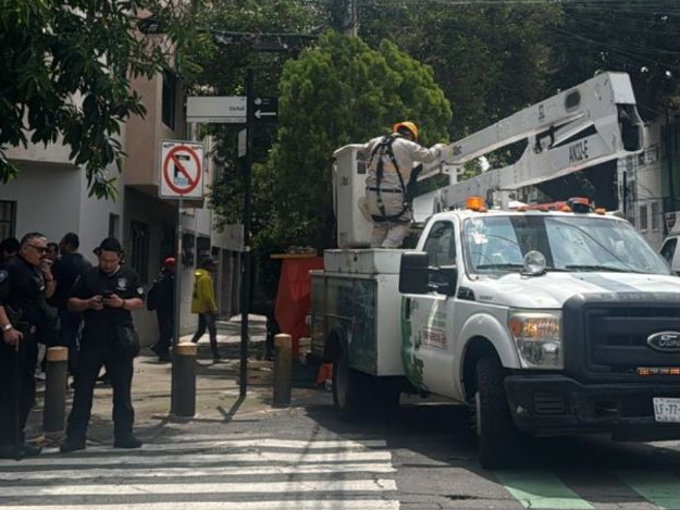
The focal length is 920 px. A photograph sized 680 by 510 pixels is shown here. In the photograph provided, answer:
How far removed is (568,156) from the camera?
8.69 metres

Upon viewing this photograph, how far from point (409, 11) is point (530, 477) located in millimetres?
16339

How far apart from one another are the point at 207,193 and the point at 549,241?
16131mm

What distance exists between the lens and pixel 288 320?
13898mm

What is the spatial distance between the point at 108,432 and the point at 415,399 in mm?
4065

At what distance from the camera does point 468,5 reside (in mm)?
21963

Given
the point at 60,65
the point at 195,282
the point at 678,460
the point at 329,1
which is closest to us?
the point at 678,460

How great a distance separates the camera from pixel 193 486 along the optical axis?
6.76m

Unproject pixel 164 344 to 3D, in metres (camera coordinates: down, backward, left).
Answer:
(1.57, -16.25, 3.07)

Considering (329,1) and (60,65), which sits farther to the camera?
(329,1)

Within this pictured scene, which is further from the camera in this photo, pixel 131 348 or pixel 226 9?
pixel 226 9

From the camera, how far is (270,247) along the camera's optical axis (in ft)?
65.2

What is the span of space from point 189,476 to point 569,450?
3.34 metres

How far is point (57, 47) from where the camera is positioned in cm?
978

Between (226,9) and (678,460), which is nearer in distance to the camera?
(678,460)

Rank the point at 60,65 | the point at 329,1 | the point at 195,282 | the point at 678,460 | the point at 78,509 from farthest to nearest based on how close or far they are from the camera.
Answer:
the point at 329,1
the point at 195,282
the point at 60,65
the point at 678,460
the point at 78,509

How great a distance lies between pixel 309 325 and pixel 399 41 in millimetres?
10897

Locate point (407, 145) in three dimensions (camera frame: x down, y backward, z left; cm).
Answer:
(-121, -1006, -74)

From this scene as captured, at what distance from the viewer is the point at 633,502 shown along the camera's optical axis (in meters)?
6.04

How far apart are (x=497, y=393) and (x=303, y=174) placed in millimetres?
9263

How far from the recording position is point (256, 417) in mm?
10152

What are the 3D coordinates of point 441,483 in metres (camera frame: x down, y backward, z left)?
(1.66, -6.64, -0.74)

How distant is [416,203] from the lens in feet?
38.5
